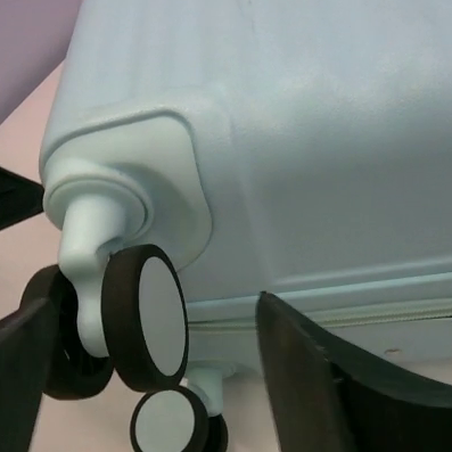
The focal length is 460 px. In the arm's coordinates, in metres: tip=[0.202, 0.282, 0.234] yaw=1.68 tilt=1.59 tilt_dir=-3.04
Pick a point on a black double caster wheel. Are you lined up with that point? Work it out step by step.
Black double caster wheel: at (177, 438)
Spot straight below the gripper: (157, 304)
Offset right in the picture ≈ -0.048 m, after correcting for the viewing angle (in raw pixels, the point is right of the landing spot)
Offset up in the picture ≈ 0.007 m, after correcting for the viewing angle (in raw pixels, the point is below the landing spot)
Picture right, in the arm's axes = (cos(yaw), sin(yaw)) = (cos(1.68), sin(1.68)) = (-0.109, 0.994)
Picture up, in the arm's axes = (-sin(yaw), cos(yaw)) = (-0.994, -0.109)
Move = offset right · picture right + offset up · picture up = -0.048 · (-0.109, 0.994) + 0.007 · (-0.994, -0.109) = (-0.002, -0.048) m
Goal = tip + move = (0.202, 0.282) + (-0.002, -0.048) = (0.200, 0.234) m
Length of the move = √((-0.002)² + (-0.048)²) = 0.048 m
Lined up (within 0.02 m)? 0.048 ≥ 0.02, so no
